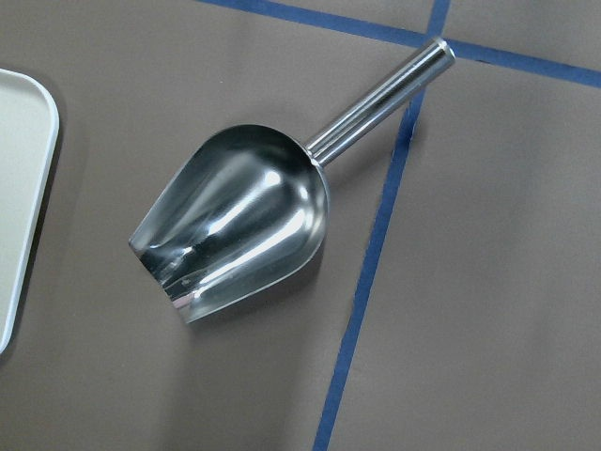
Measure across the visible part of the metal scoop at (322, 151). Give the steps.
True size ~ 23.1 cm
Opposite edges: (155, 277), (452, 55)
Apparent size = sqrt((452 - 155)**2 + (277 - 55)**2) = 371 px
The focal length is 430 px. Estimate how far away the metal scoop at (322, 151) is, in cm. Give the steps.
Distance from the camera = focal length * true size / apparent size = 430 * 23.1 / 371 = 26.8 cm
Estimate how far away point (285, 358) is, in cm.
30.6
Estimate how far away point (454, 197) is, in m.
0.289
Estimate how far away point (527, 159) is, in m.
0.283
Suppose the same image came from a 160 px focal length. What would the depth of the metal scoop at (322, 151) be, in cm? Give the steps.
Distance from the camera = focal length * true size / apparent size = 160 * 23.1 / 371 = 10.0 cm
